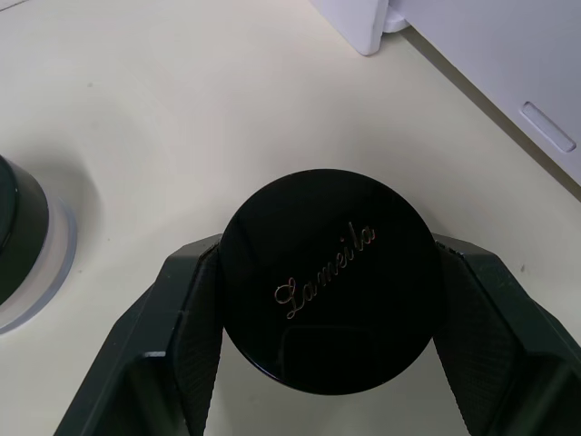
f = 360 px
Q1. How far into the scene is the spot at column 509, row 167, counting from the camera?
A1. 11.1 cm

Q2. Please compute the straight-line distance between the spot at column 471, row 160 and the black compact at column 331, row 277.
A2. 6.8 cm

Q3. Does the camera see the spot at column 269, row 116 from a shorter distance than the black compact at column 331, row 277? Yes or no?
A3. no

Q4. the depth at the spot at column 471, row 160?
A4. 11.3 cm

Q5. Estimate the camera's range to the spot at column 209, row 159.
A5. 12.0 cm

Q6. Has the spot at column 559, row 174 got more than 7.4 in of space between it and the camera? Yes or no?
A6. no

